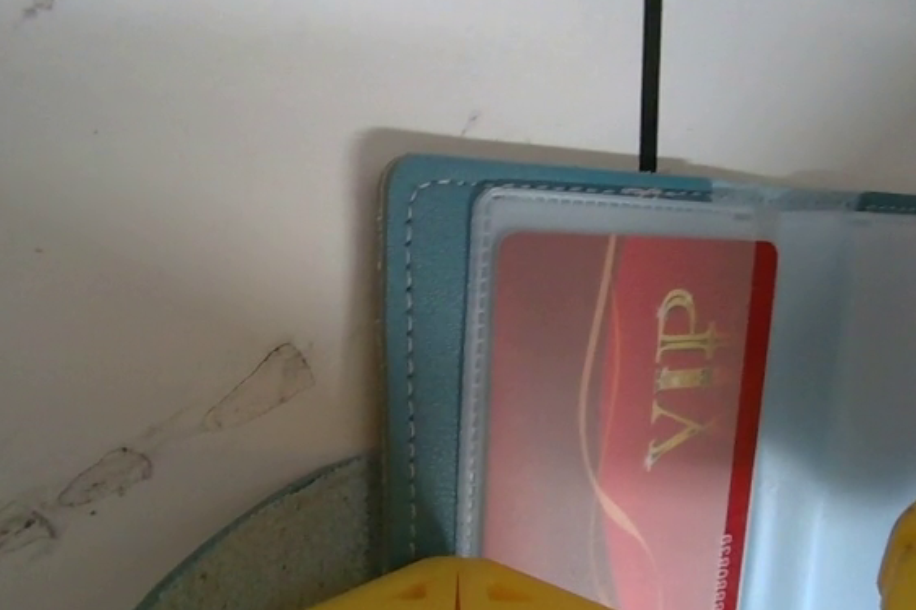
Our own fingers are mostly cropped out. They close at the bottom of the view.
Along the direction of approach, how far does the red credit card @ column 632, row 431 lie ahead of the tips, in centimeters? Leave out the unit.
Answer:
1.7
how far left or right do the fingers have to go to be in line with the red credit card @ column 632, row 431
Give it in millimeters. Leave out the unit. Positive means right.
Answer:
27
